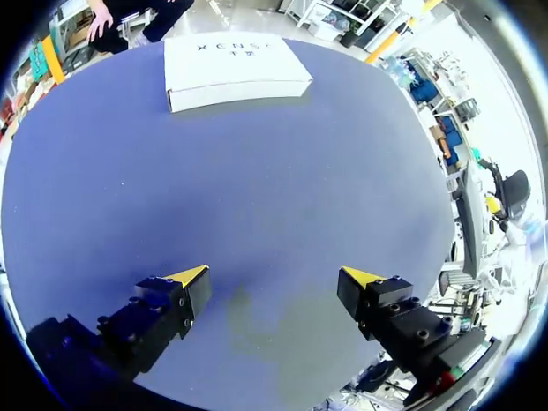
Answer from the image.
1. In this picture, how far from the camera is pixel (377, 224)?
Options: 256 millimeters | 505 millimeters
256 millimeters
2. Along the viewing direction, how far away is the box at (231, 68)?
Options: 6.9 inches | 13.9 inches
6.9 inches
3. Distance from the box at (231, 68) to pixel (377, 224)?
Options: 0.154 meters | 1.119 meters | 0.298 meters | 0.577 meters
0.298 meters
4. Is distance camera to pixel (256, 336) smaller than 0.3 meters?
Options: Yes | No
Yes
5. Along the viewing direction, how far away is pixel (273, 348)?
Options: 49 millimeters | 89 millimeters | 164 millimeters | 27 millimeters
164 millimeters
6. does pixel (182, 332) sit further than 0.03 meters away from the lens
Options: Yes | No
Yes
